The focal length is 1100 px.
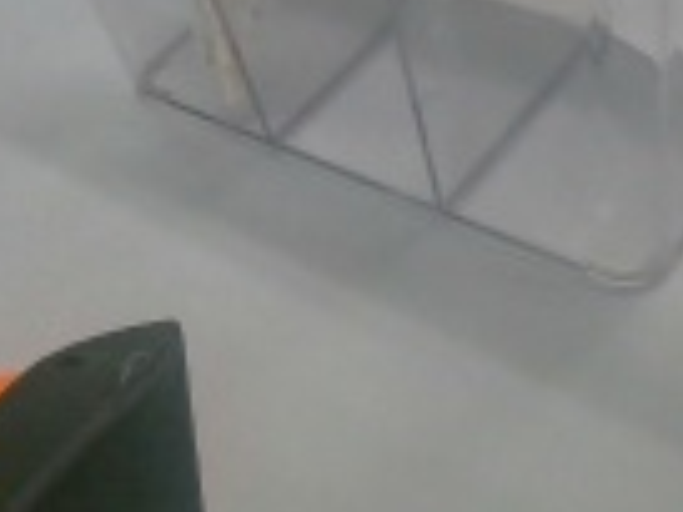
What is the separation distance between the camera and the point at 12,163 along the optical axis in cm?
24.1

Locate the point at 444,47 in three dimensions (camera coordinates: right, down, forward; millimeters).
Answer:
(16, -31, 169)

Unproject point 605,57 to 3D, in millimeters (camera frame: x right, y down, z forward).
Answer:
(36, -27, 147)

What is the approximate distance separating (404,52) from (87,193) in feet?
0.27

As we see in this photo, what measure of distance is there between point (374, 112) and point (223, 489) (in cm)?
6.9

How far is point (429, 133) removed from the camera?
0.19 metres

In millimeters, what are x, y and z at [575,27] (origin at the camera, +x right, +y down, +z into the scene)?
(31, -30, 147)

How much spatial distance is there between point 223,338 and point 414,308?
34 millimetres

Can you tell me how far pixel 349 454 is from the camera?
17.5cm

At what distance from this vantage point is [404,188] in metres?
0.21

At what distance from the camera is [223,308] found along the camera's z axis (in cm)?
20.2

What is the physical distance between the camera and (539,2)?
14.9cm

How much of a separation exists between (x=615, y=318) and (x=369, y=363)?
0.04 metres

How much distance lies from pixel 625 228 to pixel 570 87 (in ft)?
0.10

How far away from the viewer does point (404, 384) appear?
182mm

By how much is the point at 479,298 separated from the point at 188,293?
5.4cm

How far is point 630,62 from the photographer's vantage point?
0.15 m

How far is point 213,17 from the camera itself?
0.21 m
